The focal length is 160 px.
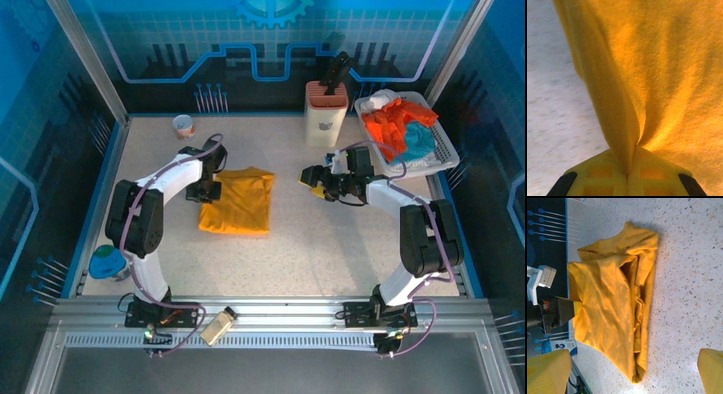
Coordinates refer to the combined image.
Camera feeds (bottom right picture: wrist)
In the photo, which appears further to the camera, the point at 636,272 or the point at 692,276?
the point at 636,272

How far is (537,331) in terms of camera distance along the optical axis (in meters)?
0.716

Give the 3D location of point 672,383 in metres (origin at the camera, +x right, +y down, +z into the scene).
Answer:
(0.064, 0.117, 0.210)

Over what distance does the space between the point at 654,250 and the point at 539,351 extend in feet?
2.405

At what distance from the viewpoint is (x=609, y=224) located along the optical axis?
34.6 centimetres

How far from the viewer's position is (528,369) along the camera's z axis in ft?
0.233

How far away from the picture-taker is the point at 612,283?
0.287 metres

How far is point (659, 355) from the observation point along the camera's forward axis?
0.229 metres

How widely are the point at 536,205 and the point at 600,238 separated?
0.468 meters

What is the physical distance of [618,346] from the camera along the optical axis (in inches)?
11.69

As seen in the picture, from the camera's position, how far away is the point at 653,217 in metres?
0.229

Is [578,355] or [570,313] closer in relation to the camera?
[570,313]

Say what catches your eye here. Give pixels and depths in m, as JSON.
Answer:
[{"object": "yellow t-shirt", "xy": [610, 308], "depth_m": 0.303}]

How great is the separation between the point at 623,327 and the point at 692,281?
0.148 m

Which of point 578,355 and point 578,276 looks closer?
point 578,276

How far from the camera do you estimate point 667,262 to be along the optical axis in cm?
20.9

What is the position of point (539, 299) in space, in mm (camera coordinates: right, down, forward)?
(-164, 7, 313)

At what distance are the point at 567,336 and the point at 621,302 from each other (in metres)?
0.611
